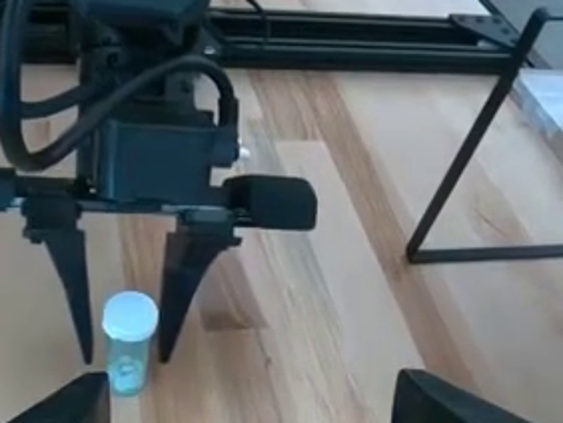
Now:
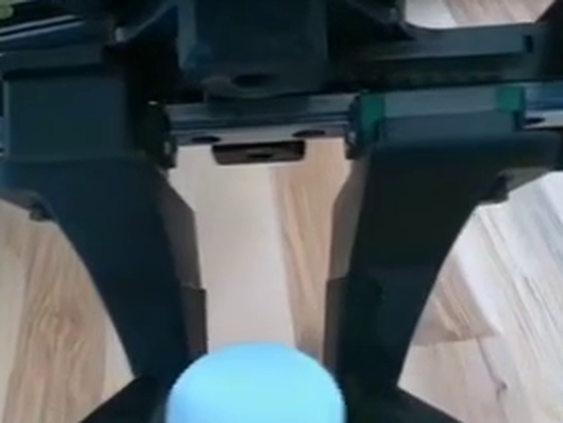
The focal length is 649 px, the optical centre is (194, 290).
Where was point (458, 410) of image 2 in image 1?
[240, 374]
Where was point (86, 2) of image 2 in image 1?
moved
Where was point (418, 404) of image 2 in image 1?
on the gripper
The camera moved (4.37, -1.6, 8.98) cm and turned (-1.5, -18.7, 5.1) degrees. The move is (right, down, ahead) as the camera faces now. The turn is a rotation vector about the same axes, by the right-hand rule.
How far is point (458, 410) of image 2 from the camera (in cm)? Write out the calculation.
Match in image 1: (240, 374)
Lens distortion: small
Corrected for the turn = (240, 374) rotated by (1.5, 18.7, -5.1) degrees = (473, 348)
Shift in y = 348 − 410 = -62 px
Pixels from centre = 348 − 290 = 58 px
Depth = (focal length × move down − pixels from centre × move ahead) / shift = (649 × (-1.6) − 58 × 8.98) / (-62) = (-1038.4 − 520.84) / (-62) = -1559.24 / (-62) = 25.1 cm
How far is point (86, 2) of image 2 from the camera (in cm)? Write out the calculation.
Match in image 1: it moved, so can't triangulate
Depth ≈ 10.5 cm
